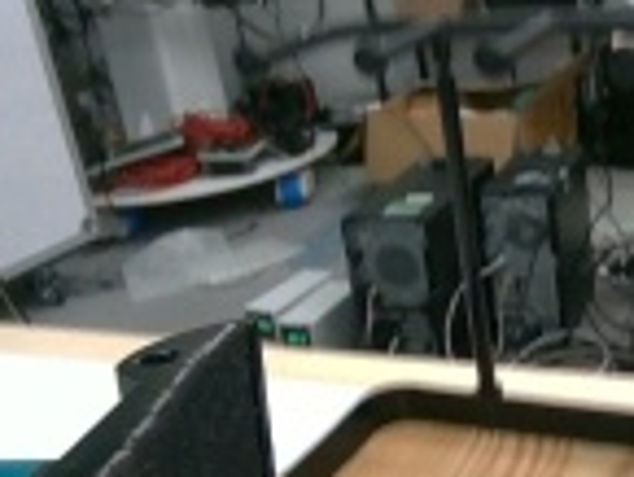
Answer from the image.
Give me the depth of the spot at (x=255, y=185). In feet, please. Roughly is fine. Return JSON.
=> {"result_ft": 10}
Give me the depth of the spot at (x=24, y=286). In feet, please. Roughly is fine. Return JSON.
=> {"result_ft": 9}
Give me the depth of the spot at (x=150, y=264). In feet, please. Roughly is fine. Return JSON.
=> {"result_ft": 9}
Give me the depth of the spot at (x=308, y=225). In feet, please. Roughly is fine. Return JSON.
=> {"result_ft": 10}
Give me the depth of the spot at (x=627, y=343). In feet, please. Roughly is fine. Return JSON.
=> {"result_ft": 6}
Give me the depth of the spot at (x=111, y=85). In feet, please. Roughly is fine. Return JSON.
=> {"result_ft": 10}
